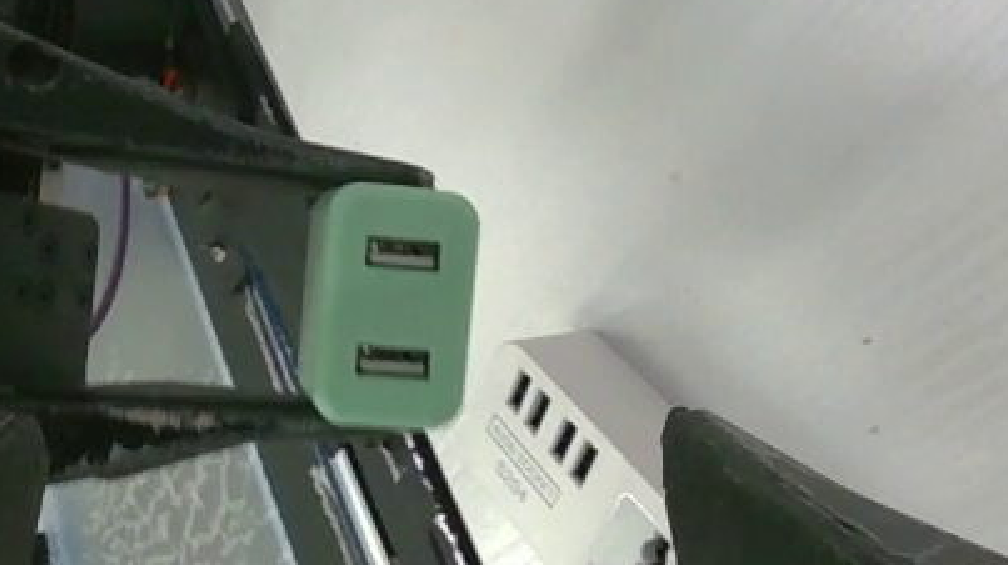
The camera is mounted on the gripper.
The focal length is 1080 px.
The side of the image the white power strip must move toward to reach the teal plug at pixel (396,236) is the left.
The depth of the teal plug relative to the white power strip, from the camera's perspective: closer.
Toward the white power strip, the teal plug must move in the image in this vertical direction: down.
